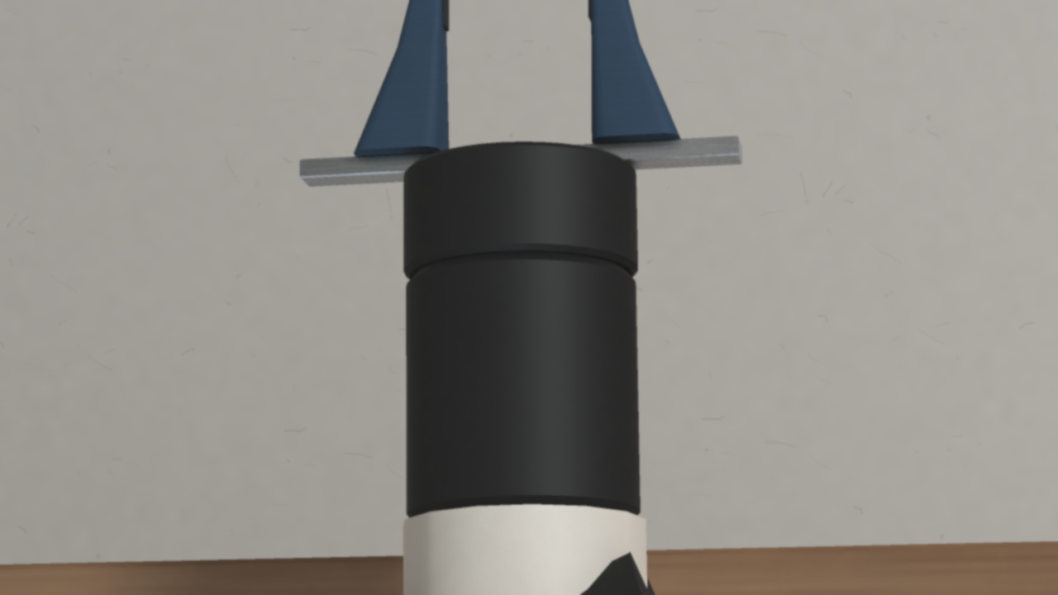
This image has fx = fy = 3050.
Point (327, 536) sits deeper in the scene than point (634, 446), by 0.87 m.
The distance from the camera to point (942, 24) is 1.78 m.
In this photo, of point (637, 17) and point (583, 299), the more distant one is point (637, 17).
